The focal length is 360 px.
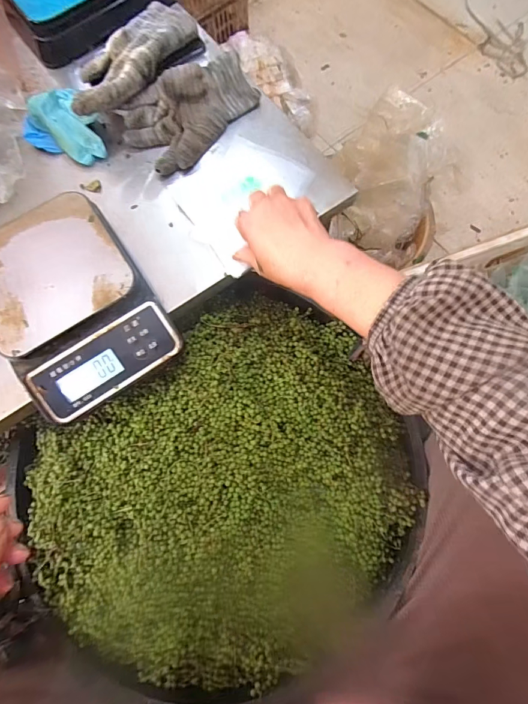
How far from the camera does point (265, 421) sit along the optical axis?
0.374 m

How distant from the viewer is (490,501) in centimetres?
20.3

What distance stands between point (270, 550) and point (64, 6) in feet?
2.397

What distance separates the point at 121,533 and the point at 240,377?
0.194m

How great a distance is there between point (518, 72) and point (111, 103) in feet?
4.408

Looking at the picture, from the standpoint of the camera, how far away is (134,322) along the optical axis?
1.191ft

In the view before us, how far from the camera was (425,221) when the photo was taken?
791mm

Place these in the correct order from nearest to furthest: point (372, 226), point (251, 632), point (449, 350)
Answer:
point (449, 350)
point (251, 632)
point (372, 226)

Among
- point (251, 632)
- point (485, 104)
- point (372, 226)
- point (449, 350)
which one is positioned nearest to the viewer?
point (449, 350)

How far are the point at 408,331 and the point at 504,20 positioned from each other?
1663mm

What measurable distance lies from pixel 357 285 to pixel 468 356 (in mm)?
94

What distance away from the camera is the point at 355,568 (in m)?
0.358

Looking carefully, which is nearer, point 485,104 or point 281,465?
point 281,465

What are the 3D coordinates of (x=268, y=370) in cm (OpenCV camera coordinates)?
(0.5, 2.1, 40.8)

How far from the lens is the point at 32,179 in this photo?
45.4cm

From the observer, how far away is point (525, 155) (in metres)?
1.018

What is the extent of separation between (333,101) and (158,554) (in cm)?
125.4

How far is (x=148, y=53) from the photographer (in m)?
0.430

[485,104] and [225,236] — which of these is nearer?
[225,236]

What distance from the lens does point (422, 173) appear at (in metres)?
0.618

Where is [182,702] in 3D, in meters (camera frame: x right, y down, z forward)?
(-0.080, 0.346, 0.356)

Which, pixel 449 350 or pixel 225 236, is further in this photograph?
pixel 225 236

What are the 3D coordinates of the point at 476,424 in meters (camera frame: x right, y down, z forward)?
(0.130, 0.045, 0.222)
